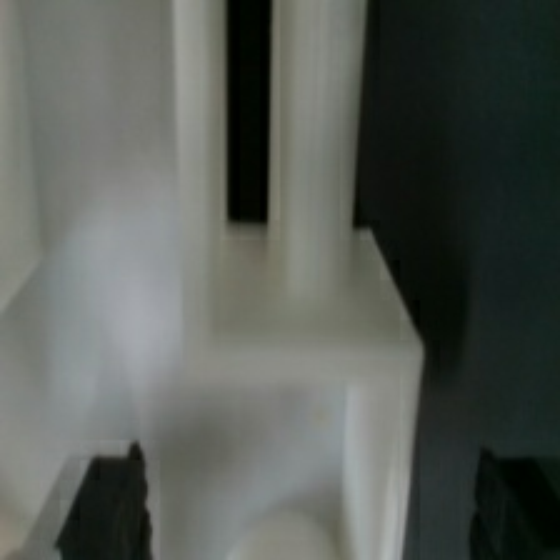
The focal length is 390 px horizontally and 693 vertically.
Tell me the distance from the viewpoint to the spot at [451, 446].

0.096 meters

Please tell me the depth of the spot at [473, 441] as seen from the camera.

0.097 meters

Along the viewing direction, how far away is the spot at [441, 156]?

0.081 meters

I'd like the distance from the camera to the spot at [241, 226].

0.081 meters

